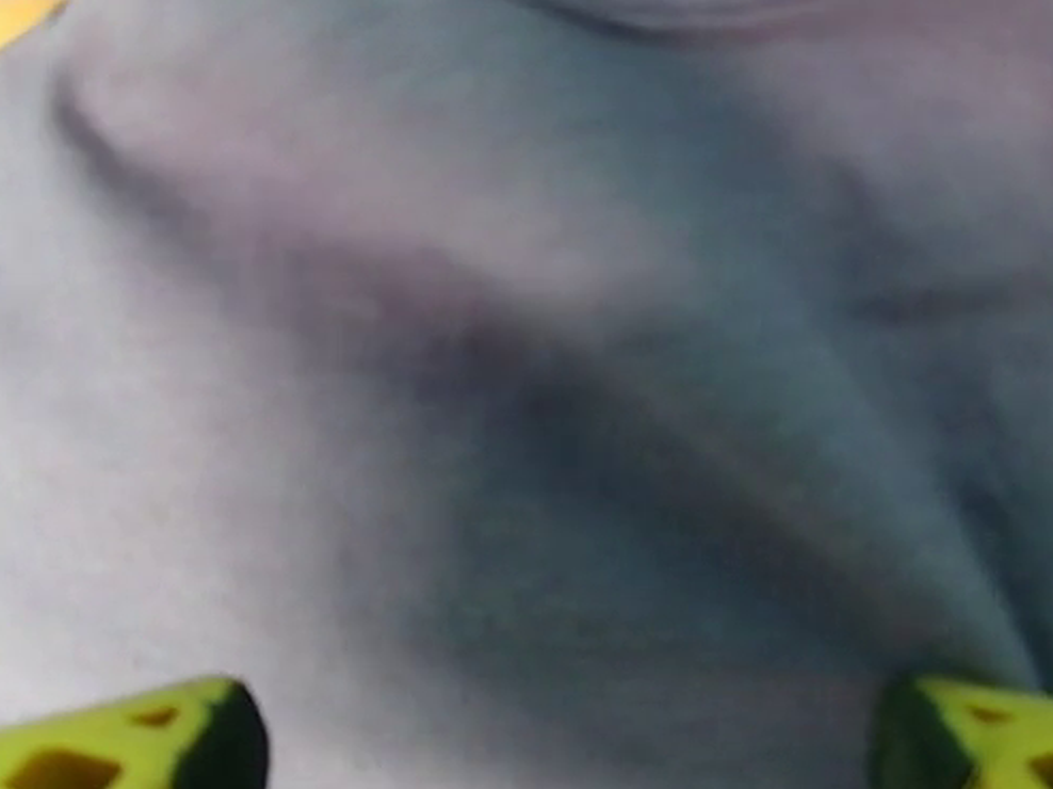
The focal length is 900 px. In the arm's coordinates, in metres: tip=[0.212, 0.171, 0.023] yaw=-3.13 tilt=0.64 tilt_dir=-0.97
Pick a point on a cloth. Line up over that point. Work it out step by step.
Cloth: at (678, 195)
Spot straight below the gripper: (628, 698)
Gap right in the image ~ 0.007 m
Gap up in the image ~ 0.059 m
Image right, in the arm's axes = (cos(yaw), sin(yaw)) = (cos(-3.13), sin(-3.13)) = (-1.000, -0.012)
Image up, in the arm's axes = (-sin(yaw), cos(yaw)) = (0.012, -1.000)
Move = gap right * image right + gap up * image up = 0.007 * (-1.000, -0.012) + 0.059 * (0.012, -1.000) = (-0.006, -0.059) m
Goal = tip + move = (0.212, 0.171) + (-0.006, -0.059) = (0.206, 0.112) m
Distance to move = sqrt((-0.006)**2 + (-0.059)**2) = 0.059 m
Lined up to begin with (within 0.02 m)? 0.059 >= 0.02, so no
